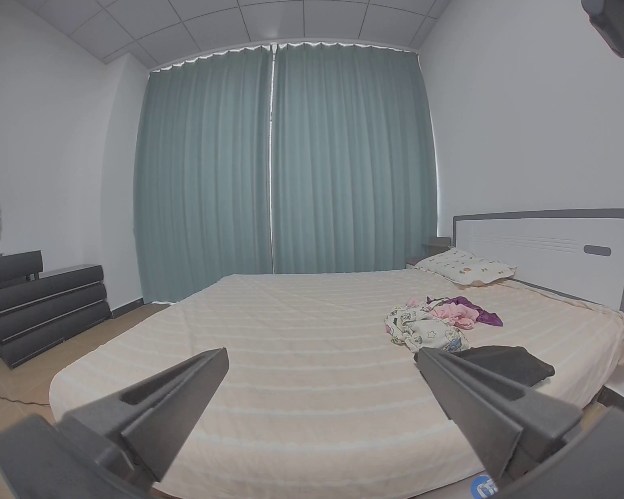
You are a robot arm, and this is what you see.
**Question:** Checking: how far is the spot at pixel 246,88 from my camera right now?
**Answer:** 178 cm or so.

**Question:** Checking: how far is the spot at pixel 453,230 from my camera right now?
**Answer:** Maybe 163 cm.

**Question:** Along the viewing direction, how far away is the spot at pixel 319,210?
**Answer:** 194 cm from the camera.

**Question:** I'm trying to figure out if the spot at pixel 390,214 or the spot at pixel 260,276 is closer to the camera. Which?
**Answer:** the spot at pixel 260,276

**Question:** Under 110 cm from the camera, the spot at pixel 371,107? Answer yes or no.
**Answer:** no

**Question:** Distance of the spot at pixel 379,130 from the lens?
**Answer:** That's 185 cm.

